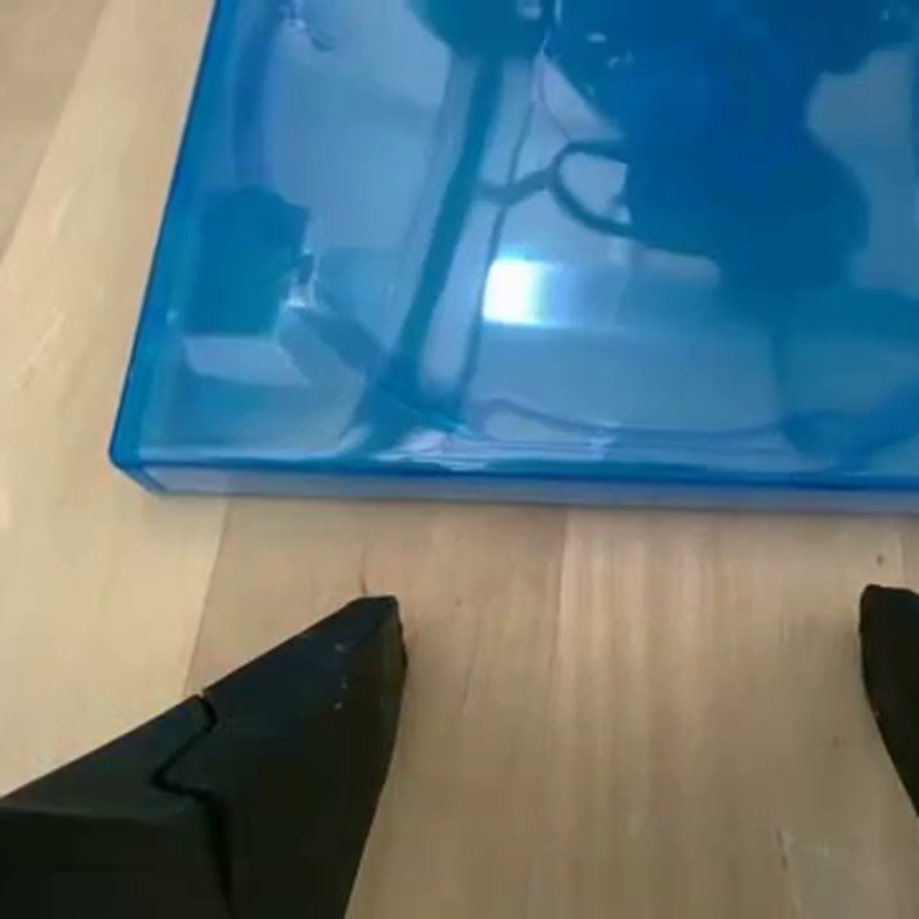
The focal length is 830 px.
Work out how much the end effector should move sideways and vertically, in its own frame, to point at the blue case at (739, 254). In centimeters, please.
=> 1.8 cm to the right, 4.3 cm up.
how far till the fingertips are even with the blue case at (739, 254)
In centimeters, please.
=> 3.0 cm.
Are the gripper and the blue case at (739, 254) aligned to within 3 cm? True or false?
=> False.
